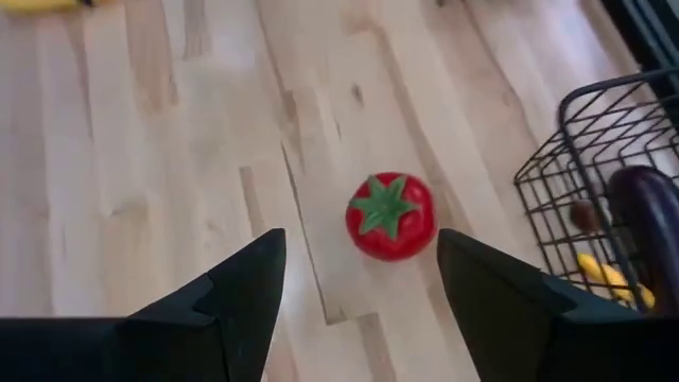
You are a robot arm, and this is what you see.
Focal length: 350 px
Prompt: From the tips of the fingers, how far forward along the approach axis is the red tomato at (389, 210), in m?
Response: 0.127

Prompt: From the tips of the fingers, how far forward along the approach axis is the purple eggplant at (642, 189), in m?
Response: 0.159

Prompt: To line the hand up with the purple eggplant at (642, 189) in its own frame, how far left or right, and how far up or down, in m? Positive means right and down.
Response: +0.230, +0.040

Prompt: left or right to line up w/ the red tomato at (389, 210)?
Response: right

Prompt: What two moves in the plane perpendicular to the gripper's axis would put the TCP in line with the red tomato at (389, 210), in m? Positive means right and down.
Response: +0.025, +0.044

